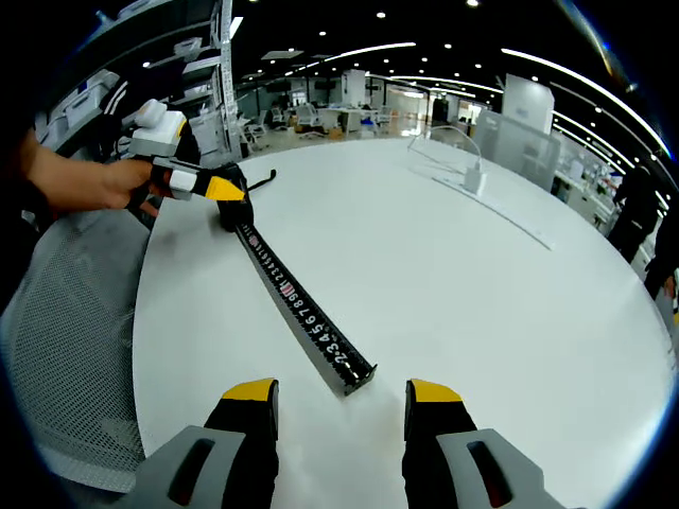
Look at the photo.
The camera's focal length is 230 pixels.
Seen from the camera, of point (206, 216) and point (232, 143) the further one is point (232, 143).
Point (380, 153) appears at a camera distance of 594 millimetres.
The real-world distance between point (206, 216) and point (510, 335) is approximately 438 millimetres.
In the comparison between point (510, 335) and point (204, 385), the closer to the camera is point (204, 385).
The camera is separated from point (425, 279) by 219 millimetres.
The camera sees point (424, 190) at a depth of 395 millimetres.
